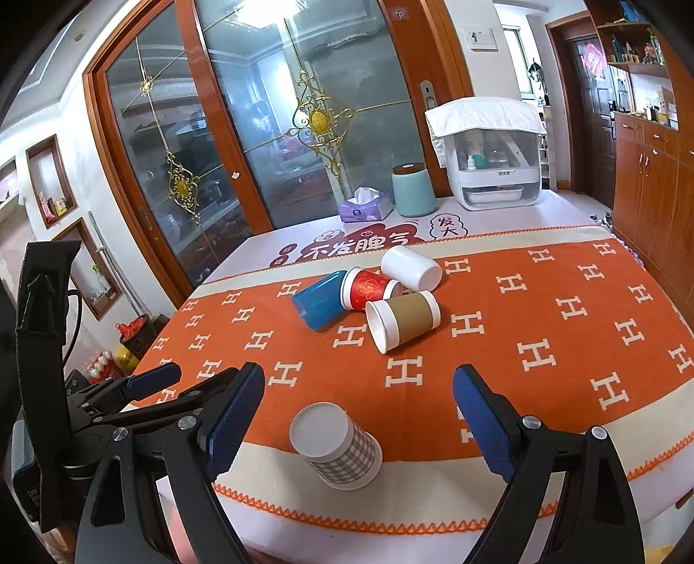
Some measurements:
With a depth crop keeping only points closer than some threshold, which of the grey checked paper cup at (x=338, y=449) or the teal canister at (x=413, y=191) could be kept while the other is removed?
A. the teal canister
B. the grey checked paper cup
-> B. the grey checked paper cup
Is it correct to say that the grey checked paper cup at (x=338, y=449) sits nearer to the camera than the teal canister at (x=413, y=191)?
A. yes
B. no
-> A. yes
